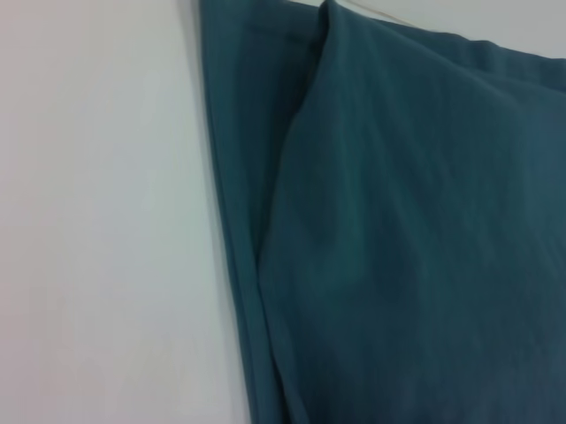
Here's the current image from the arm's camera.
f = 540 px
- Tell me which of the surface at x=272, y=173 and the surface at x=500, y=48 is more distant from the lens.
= surface at x=500, y=48
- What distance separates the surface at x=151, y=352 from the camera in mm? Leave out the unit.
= 184
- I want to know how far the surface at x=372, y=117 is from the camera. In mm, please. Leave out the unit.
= 256
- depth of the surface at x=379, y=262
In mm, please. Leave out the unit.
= 236
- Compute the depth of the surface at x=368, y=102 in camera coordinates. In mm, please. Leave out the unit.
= 255
